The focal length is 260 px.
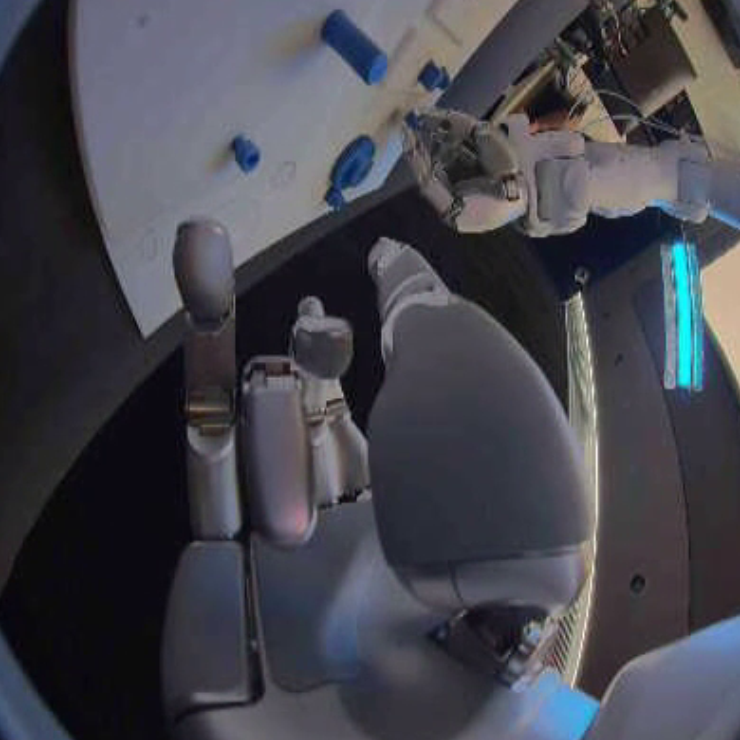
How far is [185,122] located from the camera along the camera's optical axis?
0.075m

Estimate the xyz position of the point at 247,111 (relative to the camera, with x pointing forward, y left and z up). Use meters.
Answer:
(0.098, 0.066, 0.108)

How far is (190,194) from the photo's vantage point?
0.111 m

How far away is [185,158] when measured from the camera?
90 millimetres

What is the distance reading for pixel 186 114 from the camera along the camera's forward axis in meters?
0.072

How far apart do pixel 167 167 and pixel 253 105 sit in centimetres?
5.1

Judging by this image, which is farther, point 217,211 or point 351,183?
point 351,183

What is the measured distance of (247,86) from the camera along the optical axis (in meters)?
0.085

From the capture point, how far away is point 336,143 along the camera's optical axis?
0.198 m

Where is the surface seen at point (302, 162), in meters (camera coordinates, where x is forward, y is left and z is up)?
(0.183, 0.058, 0.139)

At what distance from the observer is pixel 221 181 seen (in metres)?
0.125

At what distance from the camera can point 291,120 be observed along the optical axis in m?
0.130

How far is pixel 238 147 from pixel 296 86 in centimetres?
4.6

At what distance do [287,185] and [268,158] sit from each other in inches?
2.01

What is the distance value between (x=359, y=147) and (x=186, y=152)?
18.5 cm

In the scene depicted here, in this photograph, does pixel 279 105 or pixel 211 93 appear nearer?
pixel 211 93

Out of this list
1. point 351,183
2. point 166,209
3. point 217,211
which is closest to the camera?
point 166,209
